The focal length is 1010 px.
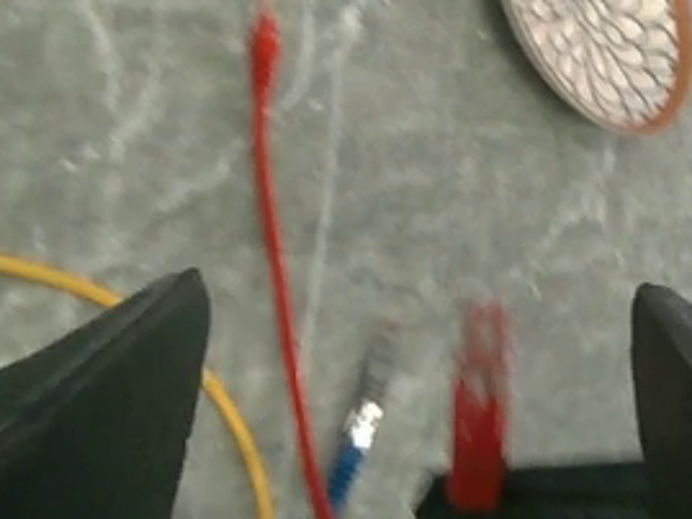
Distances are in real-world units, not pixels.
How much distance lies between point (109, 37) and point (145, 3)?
25 millimetres

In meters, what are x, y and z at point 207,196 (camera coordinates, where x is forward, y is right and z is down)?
(0.439, -0.058, -0.028)

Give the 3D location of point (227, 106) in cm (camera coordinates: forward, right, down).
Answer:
(45.4, -5.2, -6.9)

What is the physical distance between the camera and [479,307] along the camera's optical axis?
0.539m

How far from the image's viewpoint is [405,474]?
48.7cm

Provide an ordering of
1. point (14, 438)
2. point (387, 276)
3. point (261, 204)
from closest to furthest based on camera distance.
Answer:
point (14, 438) → point (261, 204) → point (387, 276)

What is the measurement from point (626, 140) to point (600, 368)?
0.530 ft

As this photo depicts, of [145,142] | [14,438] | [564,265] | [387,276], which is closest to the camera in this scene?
[14,438]

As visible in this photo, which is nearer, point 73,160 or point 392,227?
point 73,160

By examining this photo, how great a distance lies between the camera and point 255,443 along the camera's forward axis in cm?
43.6

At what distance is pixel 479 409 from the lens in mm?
168

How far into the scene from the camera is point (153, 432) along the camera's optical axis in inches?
5.06

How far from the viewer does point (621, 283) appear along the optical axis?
2.060 feet

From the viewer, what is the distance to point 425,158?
1.740 feet

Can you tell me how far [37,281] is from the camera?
0.385 metres

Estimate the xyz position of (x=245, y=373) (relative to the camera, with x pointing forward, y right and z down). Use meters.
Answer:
(0.439, -0.041, 0.048)

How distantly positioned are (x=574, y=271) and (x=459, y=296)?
106mm

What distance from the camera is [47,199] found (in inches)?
15.50

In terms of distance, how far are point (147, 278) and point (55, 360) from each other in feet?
1.009

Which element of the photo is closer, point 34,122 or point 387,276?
point 34,122

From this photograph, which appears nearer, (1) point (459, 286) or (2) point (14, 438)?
(2) point (14, 438)

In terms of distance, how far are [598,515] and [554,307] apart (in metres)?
0.415

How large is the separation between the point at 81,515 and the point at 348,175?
1.290 ft
